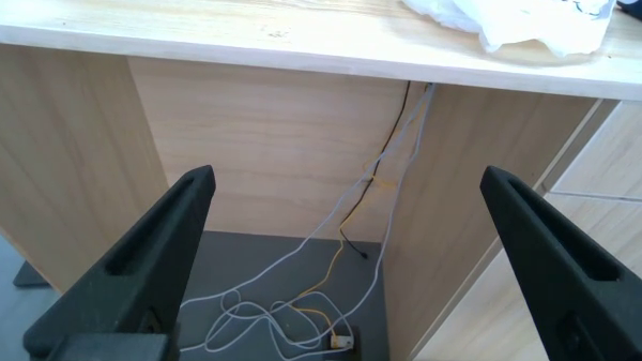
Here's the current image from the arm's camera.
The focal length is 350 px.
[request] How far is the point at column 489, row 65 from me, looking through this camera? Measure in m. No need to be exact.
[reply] About 0.33m.
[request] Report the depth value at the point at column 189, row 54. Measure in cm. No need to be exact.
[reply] Around 32cm.
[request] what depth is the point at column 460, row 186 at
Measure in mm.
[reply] Depth: 681mm.
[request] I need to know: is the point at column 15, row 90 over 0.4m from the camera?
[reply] Yes.
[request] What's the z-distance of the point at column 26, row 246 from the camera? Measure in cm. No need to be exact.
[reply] Roughly 62cm.
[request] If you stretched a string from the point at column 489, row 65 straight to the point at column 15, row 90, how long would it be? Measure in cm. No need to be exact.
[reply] Somewhere around 68cm.
